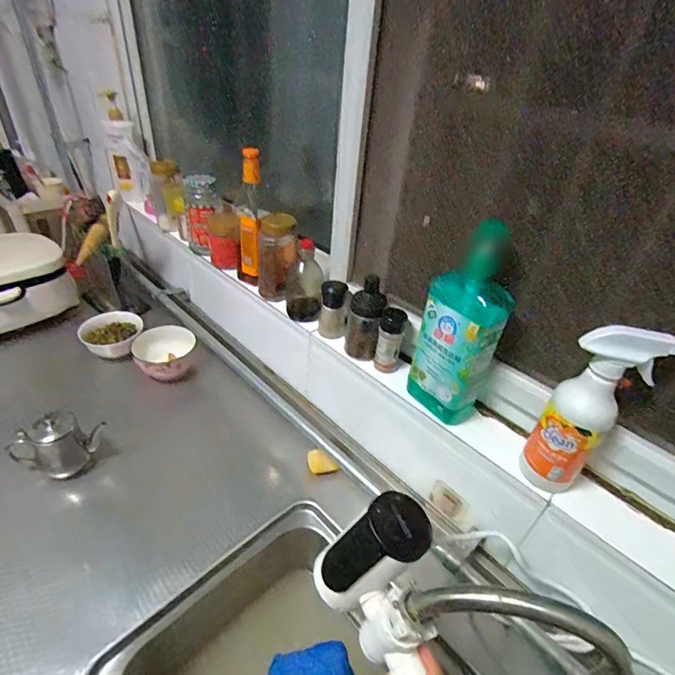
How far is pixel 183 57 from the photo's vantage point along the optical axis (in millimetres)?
1113

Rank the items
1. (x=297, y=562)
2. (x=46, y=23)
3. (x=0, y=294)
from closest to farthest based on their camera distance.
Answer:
(x=297, y=562) → (x=0, y=294) → (x=46, y=23)

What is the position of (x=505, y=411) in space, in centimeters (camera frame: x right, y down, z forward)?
(24.6, 10.8, 59.5)

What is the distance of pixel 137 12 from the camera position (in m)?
0.999

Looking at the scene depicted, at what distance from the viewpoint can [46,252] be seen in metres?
1.017

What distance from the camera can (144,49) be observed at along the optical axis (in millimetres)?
1050

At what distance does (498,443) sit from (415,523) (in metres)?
0.231

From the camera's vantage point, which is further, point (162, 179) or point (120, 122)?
point (120, 122)

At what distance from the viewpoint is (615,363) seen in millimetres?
414

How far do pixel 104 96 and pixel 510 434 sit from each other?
1.223m

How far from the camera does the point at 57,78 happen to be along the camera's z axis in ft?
4.232

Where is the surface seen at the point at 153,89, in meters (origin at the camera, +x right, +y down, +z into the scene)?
(-0.532, -0.716, 1.176)

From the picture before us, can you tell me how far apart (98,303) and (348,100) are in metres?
0.843

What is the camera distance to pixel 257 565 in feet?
2.198

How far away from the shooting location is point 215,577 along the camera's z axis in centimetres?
61.5

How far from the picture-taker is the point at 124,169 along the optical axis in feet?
3.653

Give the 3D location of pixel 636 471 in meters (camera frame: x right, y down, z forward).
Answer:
(0.355, 0.159, 0.482)

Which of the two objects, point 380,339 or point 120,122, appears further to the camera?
point 120,122

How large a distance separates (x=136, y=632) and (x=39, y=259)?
843 mm

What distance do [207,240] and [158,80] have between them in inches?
23.68

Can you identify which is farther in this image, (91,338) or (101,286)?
(101,286)

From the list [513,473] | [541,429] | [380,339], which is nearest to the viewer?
[541,429]

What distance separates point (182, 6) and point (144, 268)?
24.72 inches
